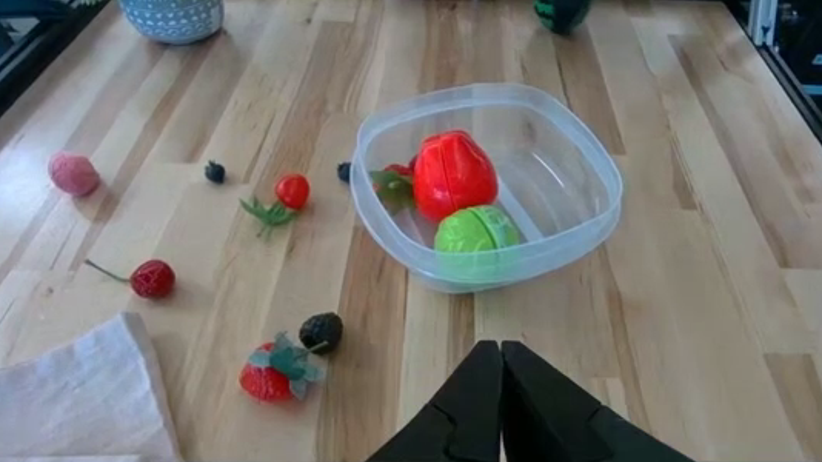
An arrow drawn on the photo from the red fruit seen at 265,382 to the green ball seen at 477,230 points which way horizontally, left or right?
right
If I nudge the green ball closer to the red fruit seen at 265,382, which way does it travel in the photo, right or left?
left
